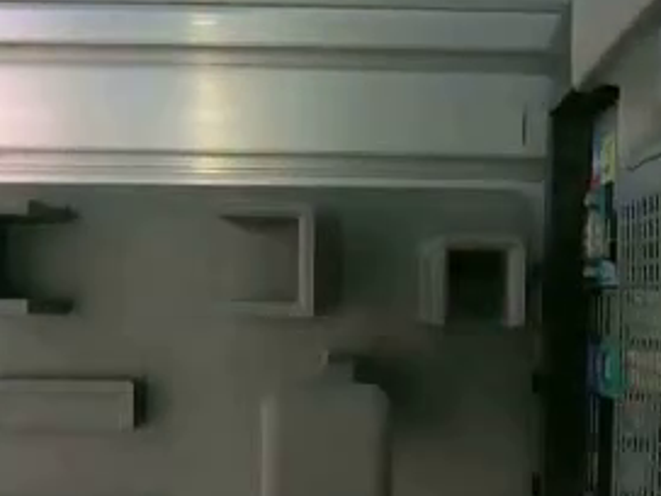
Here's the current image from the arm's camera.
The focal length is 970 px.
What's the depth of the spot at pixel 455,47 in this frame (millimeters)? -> 357 mm.
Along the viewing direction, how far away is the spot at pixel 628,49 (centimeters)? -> 25.0 cm.
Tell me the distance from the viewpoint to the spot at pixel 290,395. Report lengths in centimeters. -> 21.5 cm.
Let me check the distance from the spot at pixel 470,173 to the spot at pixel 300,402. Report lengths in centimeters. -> 16.5 cm.
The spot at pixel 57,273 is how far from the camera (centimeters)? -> 35.6 cm.
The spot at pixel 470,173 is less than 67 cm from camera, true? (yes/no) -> Yes.
